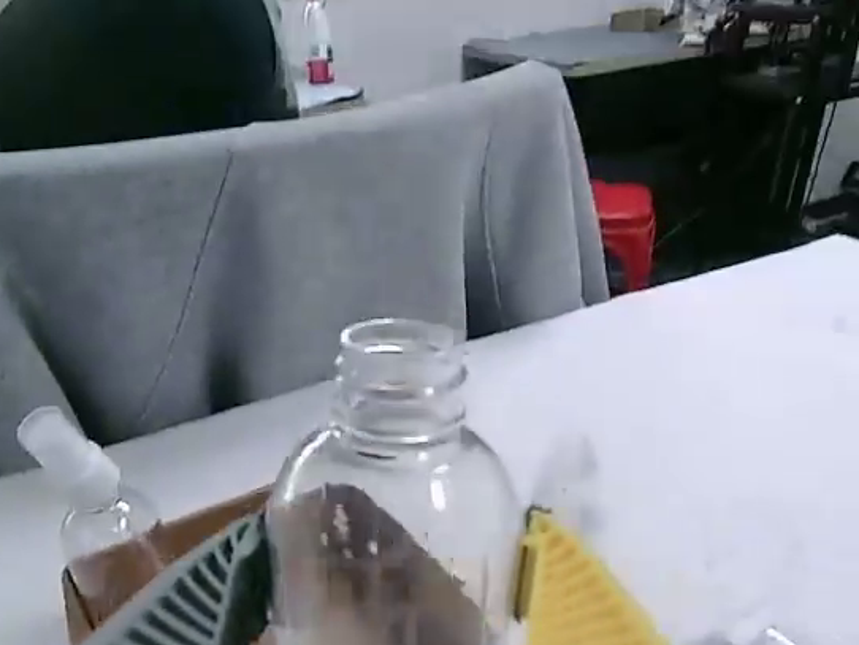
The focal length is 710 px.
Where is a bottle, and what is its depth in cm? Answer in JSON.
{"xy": [395, 511], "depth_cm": 10.7}
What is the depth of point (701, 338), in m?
0.55
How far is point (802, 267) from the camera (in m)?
0.63
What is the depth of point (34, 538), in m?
0.46
